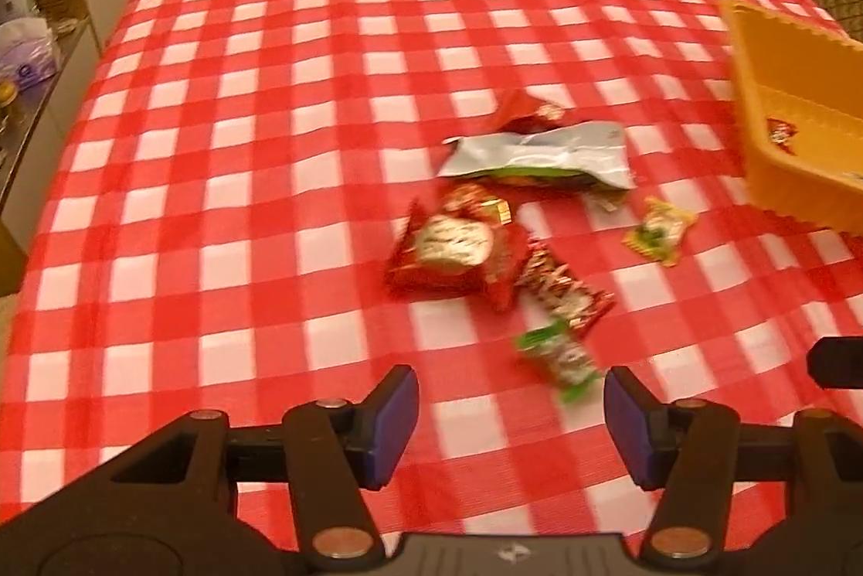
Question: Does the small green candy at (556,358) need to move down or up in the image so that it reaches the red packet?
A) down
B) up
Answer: B) up

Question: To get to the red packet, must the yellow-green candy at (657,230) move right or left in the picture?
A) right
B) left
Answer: B) left

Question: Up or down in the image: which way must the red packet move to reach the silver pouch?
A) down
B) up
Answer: B) up

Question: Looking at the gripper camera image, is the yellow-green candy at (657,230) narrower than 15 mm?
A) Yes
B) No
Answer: B) No

